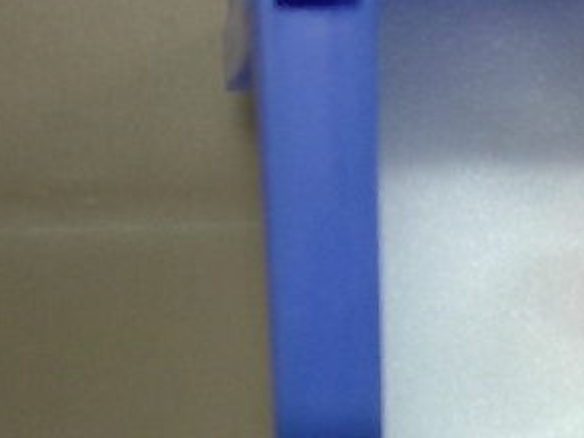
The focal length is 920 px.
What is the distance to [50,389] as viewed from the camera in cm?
25.2

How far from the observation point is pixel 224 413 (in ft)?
0.83

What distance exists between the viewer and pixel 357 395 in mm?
94

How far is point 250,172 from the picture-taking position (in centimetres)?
24.8

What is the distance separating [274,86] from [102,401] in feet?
0.60

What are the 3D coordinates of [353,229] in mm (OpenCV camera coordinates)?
(6, 1, 92)

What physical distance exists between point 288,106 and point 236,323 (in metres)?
0.17

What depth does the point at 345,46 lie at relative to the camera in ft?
0.29

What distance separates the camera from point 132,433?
25.3 cm

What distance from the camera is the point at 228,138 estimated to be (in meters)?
0.25

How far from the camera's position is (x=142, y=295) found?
0.822ft

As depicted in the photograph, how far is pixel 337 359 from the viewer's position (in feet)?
0.31

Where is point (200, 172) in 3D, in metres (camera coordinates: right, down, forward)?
(-0.024, -0.012, 0.248)

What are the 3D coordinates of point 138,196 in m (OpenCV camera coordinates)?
(-0.041, -0.006, 0.248)
